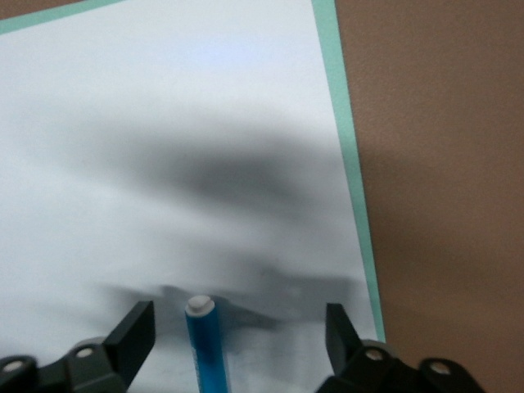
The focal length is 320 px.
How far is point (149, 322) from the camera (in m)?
0.145
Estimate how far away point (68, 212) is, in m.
0.159
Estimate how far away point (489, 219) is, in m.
0.163
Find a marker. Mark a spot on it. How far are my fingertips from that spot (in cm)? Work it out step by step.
Where the fingertips would meet: at (243, 313), depth ≈ 16.4 cm
Marker: at (205, 351), depth ≈ 16.2 cm
Forward = object depth - fingertip depth = 16.2 - 16.4 = -0.2 cm
Right of the fingertips ≈ -1.9 cm
Down from the fingertips ≈ 1.9 cm
Total distance = √(forward² + right² + down²) = √((-0.2)² + (-1.9)² + 1.9²) = 2.7 cm
